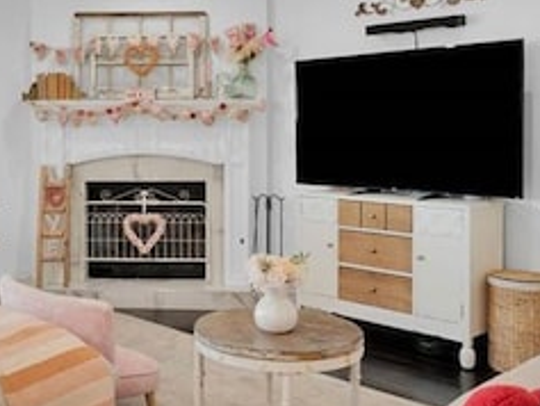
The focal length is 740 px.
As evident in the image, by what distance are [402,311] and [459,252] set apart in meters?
0.52

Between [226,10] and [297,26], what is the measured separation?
57 cm

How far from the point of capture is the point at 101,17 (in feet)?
18.6

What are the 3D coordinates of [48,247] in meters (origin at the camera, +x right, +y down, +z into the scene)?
(-1.78, 0.36, 5.69)

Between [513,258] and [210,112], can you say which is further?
[210,112]

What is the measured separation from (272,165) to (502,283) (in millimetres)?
2037

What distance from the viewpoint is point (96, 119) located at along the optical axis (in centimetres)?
566

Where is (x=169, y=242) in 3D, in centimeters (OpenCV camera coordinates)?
(-82, 32, 584)

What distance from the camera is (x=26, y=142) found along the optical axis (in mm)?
5881

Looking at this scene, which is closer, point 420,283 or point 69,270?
point 420,283

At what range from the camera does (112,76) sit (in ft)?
18.8

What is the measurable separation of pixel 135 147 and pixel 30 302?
110 inches

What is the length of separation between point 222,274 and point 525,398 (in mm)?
4117

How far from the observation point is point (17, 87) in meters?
5.80

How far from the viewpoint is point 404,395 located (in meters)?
3.83

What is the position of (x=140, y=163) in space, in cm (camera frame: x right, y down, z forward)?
(-105, -32, 575)

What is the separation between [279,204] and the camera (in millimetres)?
5679

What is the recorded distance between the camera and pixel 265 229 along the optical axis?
5.69 metres

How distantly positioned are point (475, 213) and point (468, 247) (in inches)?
7.6

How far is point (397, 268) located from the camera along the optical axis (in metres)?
4.65
